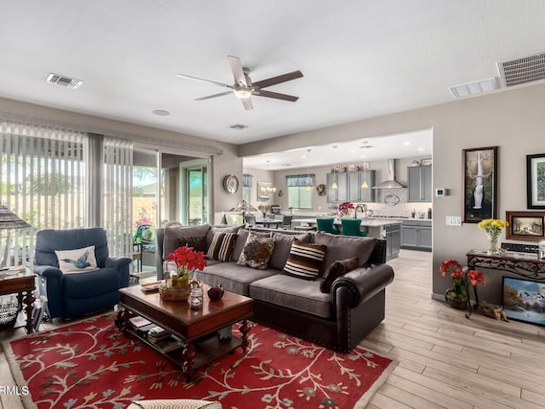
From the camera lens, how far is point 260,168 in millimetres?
11251

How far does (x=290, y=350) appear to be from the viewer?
2.72 meters

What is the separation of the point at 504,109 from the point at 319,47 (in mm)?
2624

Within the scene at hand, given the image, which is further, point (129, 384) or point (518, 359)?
point (518, 359)

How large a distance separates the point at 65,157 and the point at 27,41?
2263 millimetres

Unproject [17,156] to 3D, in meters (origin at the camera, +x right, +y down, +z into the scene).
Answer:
(-3.48, -0.65, 4.00)

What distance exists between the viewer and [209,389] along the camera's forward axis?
214cm

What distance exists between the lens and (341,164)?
10234 millimetres

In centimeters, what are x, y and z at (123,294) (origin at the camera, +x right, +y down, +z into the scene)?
(-148, 89, 292)

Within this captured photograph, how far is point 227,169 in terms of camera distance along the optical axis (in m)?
6.82

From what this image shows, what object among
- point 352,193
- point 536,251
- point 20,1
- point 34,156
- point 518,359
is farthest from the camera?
point 352,193

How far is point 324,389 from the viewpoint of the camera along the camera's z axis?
2172 mm

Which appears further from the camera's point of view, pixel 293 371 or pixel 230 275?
pixel 230 275

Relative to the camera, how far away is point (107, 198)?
4.85 meters

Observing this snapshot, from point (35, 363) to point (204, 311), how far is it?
154cm

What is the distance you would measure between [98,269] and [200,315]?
2.20 metres

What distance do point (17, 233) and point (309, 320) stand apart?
4.02 metres

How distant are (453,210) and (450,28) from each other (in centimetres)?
246

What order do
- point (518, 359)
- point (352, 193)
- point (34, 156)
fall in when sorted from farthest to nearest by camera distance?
point (352, 193), point (34, 156), point (518, 359)

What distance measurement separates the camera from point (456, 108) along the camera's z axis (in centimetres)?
403

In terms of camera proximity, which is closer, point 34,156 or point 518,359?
point 518,359

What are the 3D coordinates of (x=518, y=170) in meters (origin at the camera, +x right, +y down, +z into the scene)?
(2.95, -0.41, 3.63)

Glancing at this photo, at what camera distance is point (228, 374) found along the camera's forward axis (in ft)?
7.61
